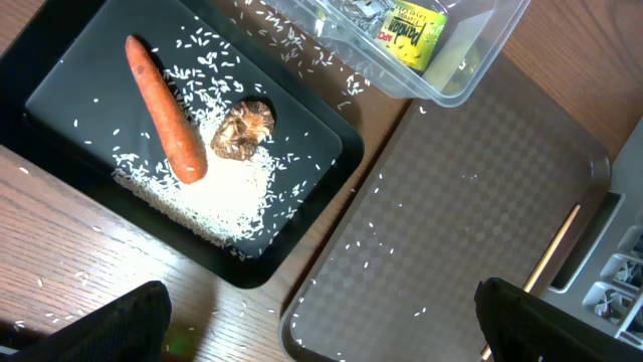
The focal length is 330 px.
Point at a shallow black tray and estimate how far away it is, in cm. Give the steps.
Pixel: (50, 86)
Endpoints: (118, 212), (232, 24)
Size in pixels = √((232 - 118)² + (212 - 24)²) = 220 px
Physical size ≈ 19.5 cm
Distance = focal length · physical size / size in pixels = 330 · 19.5 / 220 = 29.2 cm
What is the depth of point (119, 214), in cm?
28.0
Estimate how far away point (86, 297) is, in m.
0.316
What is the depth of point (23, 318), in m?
0.306
